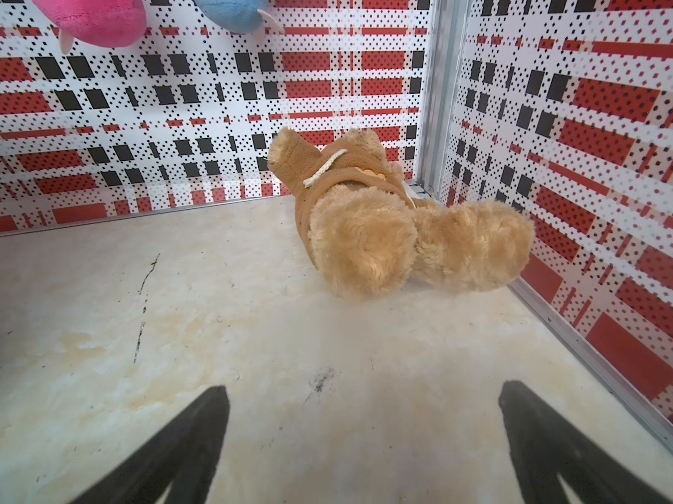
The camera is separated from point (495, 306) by 268 millimetres.
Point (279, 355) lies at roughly 243 millimetres from the camera.
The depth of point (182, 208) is 488 millimetres.
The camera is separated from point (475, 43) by 371 millimetres.
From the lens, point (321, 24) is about 387 millimetres away.
